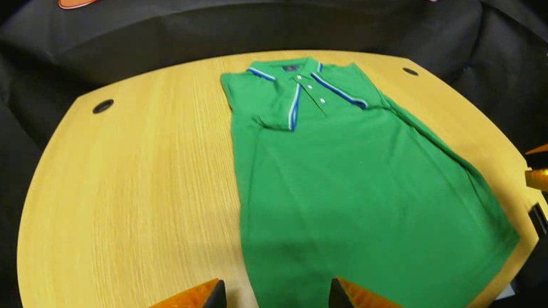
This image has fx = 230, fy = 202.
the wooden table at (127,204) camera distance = 22.3 cm
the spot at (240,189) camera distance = 24.1 cm
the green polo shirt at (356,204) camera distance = 22.7 cm
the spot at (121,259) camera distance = 17.3 cm
